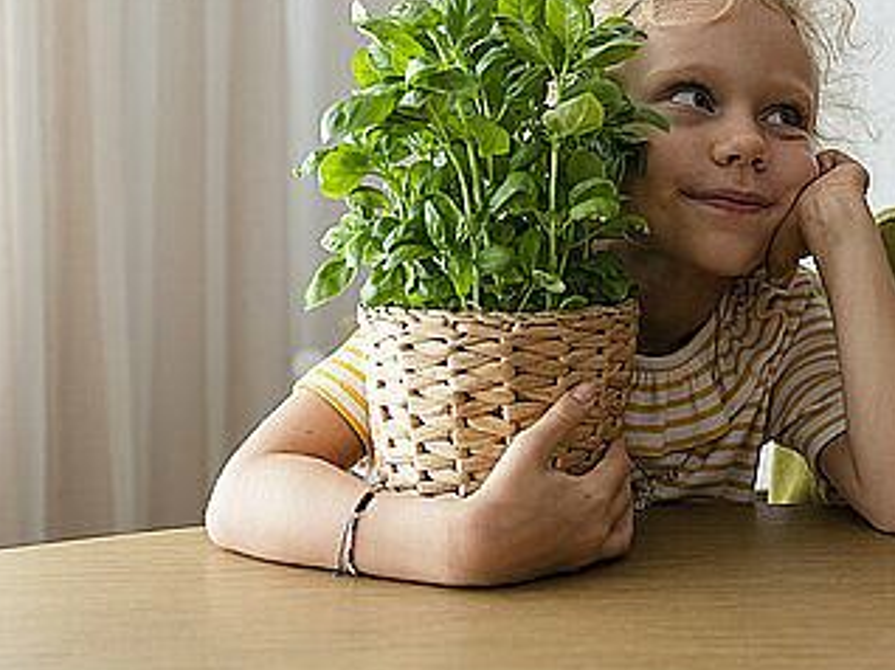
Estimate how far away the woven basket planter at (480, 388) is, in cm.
97.9
